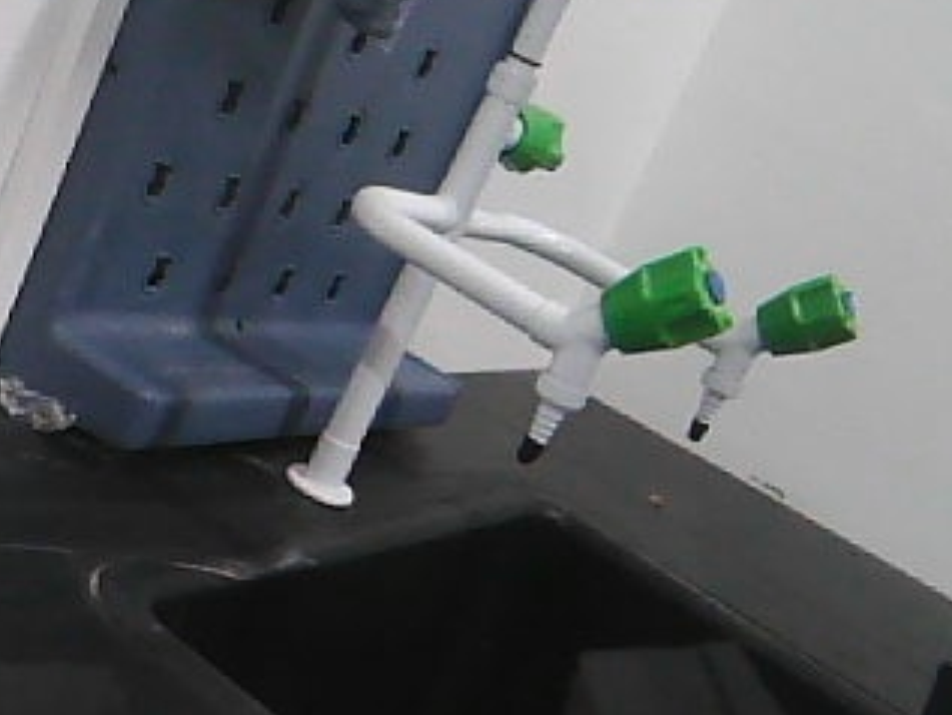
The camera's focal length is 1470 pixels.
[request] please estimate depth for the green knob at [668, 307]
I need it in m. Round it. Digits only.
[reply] 0.65
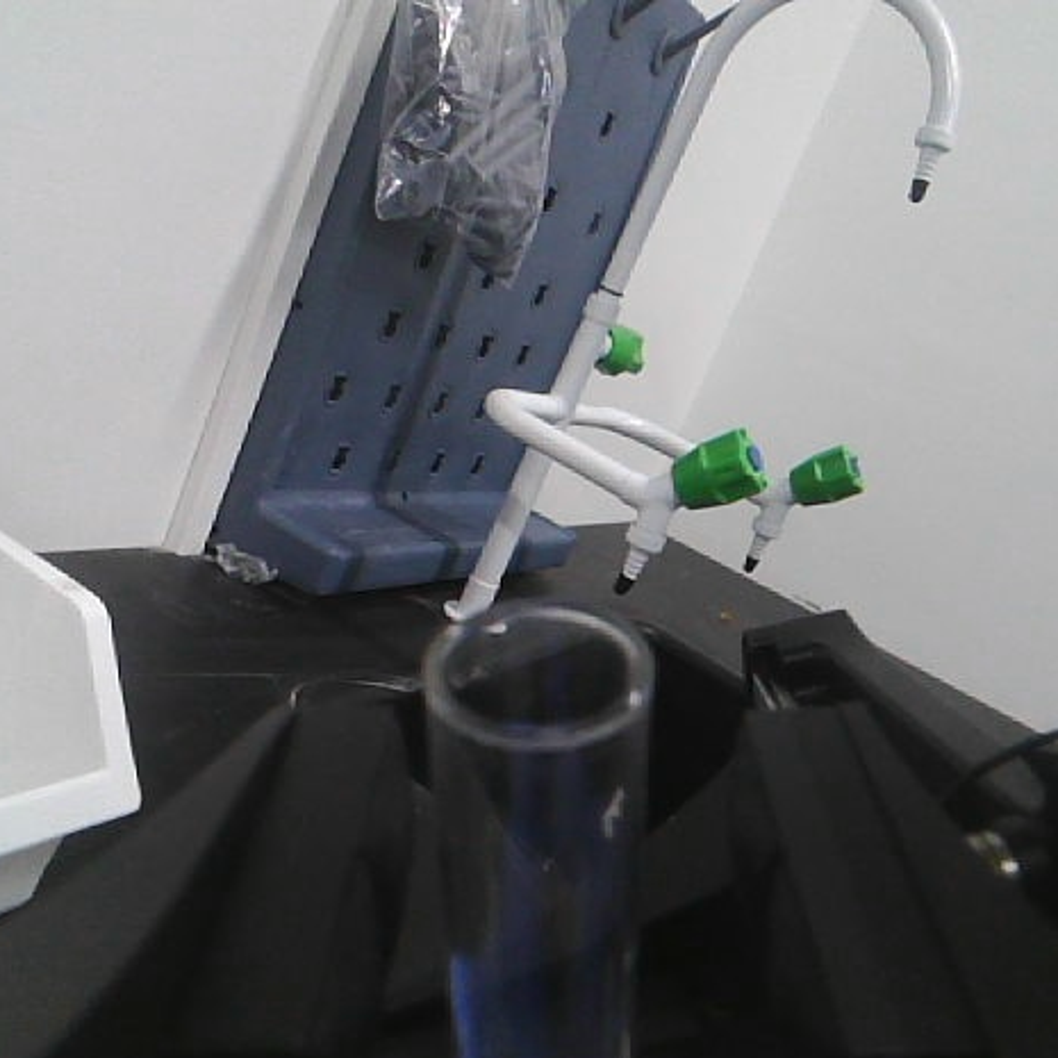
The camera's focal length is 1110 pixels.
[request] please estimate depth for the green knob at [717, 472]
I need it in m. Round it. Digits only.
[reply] 0.66
